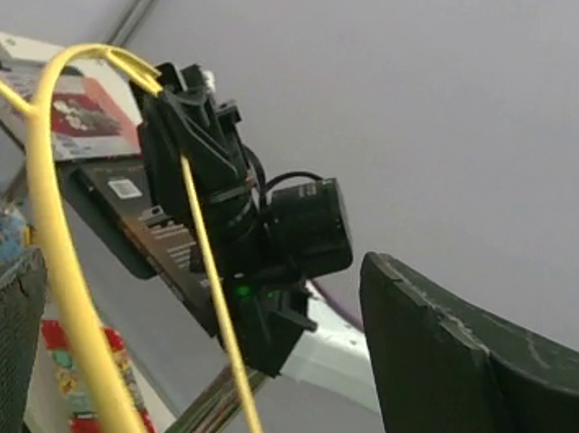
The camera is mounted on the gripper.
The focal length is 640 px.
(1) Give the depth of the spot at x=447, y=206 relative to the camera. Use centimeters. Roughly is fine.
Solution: Roughly 89cm.
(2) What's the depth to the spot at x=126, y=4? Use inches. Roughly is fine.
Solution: Roughly 41in.
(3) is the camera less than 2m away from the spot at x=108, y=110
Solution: Yes.
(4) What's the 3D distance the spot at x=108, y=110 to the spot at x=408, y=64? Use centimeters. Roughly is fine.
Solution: Roughly 41cm.
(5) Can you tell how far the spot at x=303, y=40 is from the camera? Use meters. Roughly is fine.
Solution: Roughly 0.95m.
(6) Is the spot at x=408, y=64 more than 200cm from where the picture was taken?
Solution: No.
